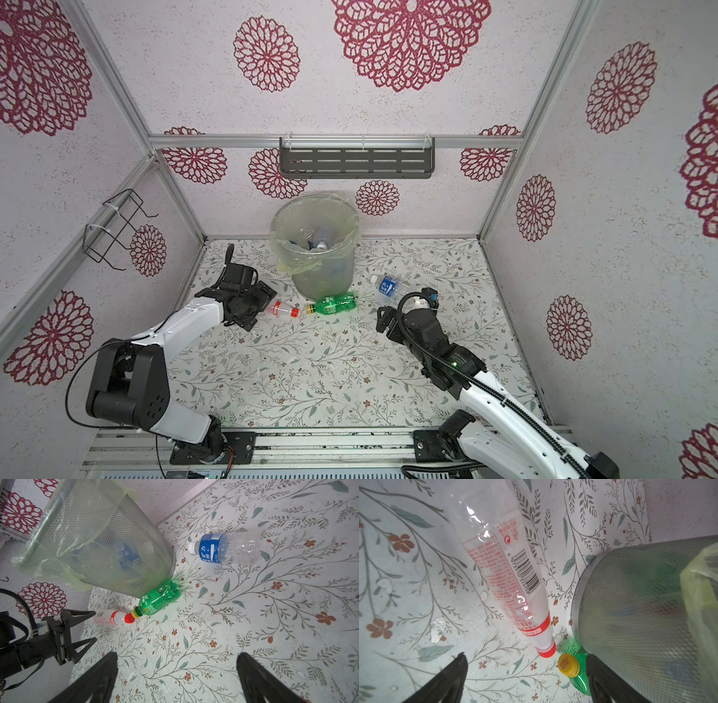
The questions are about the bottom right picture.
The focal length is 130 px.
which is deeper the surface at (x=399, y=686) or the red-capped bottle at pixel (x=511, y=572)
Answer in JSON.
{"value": "surface at (x=399, y=686)"}
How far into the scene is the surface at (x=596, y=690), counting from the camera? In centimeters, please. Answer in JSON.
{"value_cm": 8.5}
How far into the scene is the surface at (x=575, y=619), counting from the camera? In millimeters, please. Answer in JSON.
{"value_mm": 220}
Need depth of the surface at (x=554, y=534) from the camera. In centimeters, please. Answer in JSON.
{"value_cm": 17.9}
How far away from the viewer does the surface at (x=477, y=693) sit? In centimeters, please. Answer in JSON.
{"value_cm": 16.8}
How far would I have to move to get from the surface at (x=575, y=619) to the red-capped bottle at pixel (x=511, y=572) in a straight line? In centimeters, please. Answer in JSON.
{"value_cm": 16.6}
